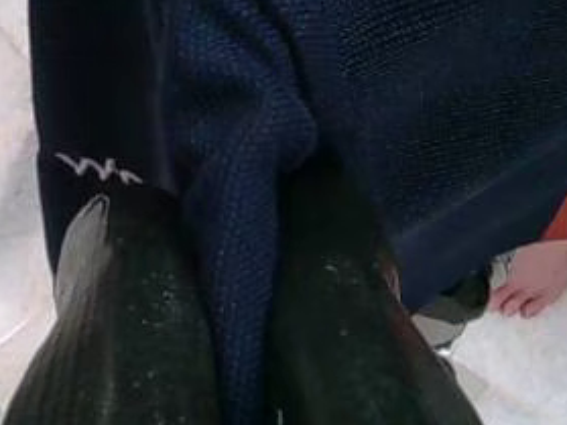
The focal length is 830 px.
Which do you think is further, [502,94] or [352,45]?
[502,94]

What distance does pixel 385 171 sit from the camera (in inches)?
4.28

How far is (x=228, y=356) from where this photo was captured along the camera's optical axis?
0.212 feet

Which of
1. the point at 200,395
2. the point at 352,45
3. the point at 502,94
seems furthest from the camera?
the point at 502,94

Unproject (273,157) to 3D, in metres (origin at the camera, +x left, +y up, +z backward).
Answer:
(0.001, 0.005, -0.076)

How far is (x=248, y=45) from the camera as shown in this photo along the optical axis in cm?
7.8

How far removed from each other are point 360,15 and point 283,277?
0.109 feet

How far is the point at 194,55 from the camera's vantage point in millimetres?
77

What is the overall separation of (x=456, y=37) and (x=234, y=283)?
0.152 feet

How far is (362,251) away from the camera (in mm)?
71

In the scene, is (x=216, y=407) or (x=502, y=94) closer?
(x=216, y=407)

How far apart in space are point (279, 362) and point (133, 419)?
0.013 meters

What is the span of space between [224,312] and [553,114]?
73 mm

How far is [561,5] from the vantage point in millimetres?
102

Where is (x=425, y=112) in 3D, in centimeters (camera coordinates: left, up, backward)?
(-1.7, 1.2, -10.5)

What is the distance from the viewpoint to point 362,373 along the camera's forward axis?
0.061 meters

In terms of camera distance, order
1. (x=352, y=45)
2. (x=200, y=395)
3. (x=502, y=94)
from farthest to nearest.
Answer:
(x=502, y=94) > (x=352, y=45) > (x=200, y=395)

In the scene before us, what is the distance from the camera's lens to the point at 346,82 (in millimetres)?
86

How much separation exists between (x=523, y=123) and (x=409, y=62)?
31 mm

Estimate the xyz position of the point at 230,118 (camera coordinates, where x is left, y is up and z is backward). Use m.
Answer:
(0.005, 0.009, -0.076)

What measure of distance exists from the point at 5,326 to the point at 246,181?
2.700 feet

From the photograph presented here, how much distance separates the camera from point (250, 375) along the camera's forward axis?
0.213ft
